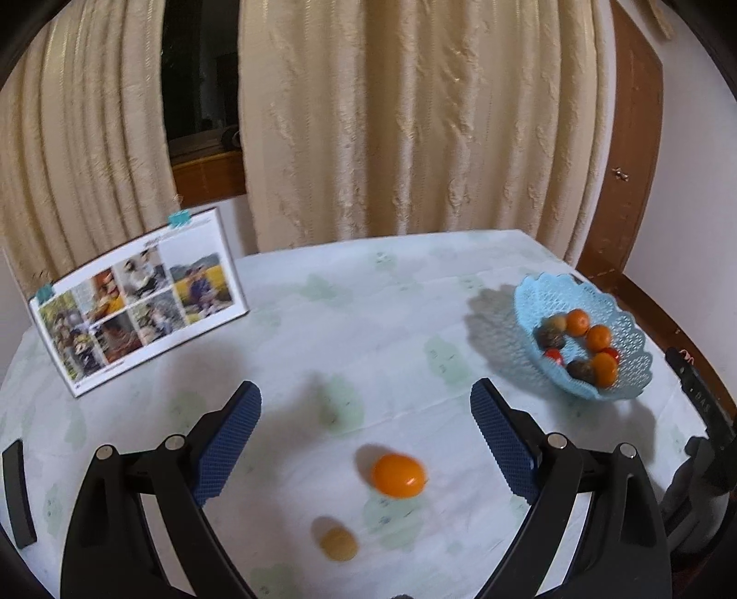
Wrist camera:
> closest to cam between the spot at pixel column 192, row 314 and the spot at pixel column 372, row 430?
the spot at pixel column 372, row 430
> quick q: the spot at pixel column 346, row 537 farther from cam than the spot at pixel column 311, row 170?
nope
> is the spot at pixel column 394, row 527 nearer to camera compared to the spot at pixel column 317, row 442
yep
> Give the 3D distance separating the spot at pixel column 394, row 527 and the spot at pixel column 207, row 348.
27.6 centimeters
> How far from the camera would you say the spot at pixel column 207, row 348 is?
29.9 centimeters
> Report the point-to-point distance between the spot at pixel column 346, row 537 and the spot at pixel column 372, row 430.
10.2 centimeters
